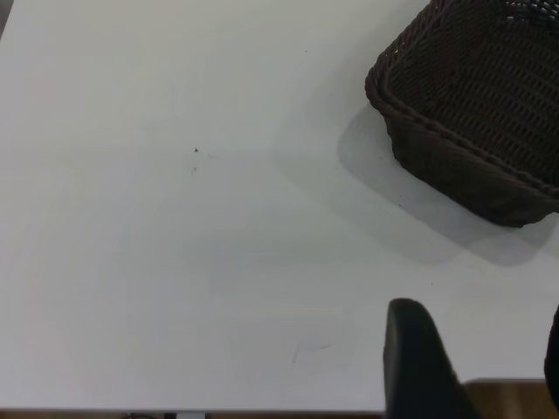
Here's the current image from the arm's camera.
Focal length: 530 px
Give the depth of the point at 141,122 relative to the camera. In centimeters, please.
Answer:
51.3 cm
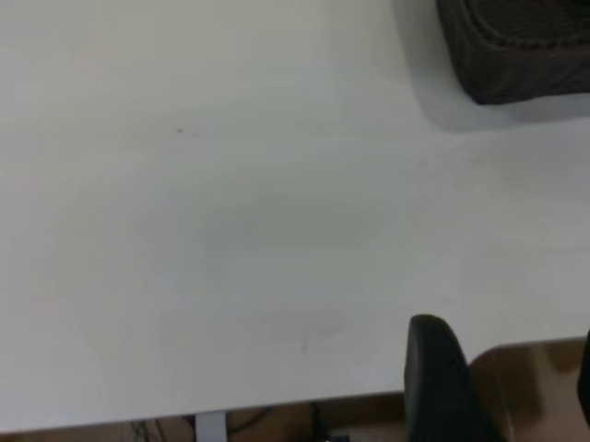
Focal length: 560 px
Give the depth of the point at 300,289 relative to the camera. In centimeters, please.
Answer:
43.2 cm
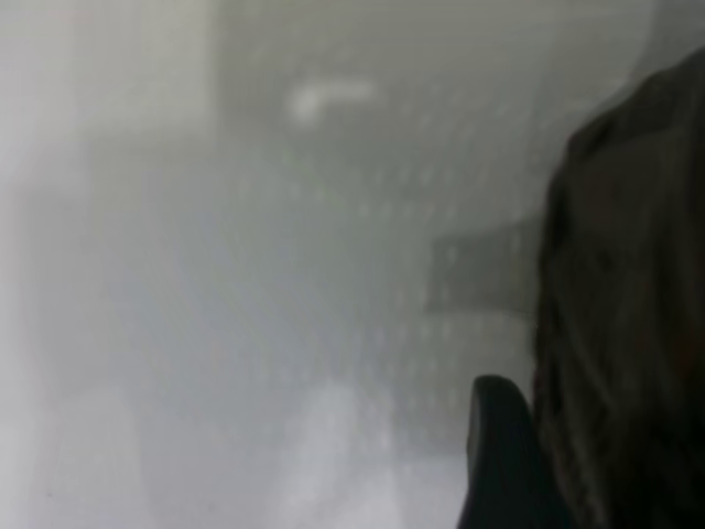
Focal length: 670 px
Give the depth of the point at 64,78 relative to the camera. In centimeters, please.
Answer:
14.6 cm
